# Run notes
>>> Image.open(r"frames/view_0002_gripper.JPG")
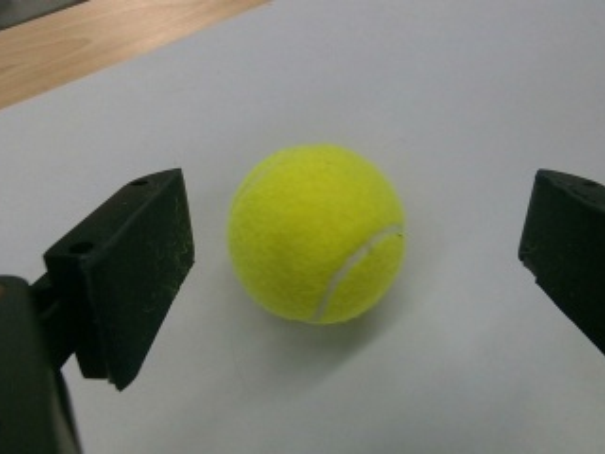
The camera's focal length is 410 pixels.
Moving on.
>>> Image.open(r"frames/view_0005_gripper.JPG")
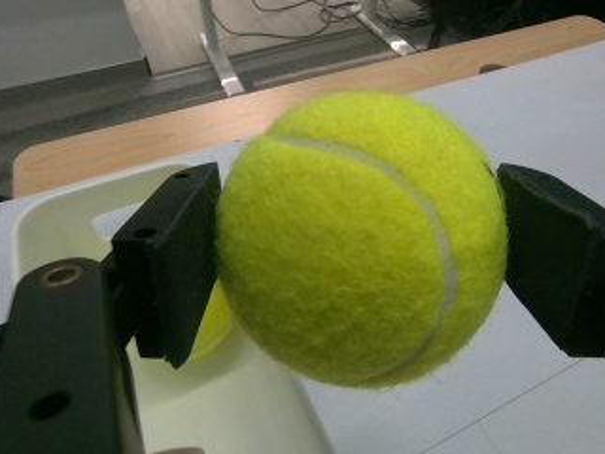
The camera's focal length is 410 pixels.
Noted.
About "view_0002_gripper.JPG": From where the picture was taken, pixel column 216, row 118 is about 22.5 cm away.
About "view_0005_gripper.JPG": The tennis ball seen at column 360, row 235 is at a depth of 7.8 cm.
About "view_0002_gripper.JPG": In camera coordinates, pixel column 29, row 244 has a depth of 19.5 cm.
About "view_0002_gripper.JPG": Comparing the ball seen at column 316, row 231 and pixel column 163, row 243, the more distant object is the ball seen at column 316, row 231.
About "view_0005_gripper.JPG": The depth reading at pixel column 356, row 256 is 7.9 cm.
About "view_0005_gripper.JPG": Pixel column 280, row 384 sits 24.6 cm from the camera.
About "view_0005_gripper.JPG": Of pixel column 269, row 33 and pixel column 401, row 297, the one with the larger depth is pixel column 269, row 33.
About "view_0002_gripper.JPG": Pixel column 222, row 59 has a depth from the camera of 24.6 cm.
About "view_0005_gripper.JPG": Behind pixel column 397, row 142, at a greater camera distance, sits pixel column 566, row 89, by 35.7 cm.
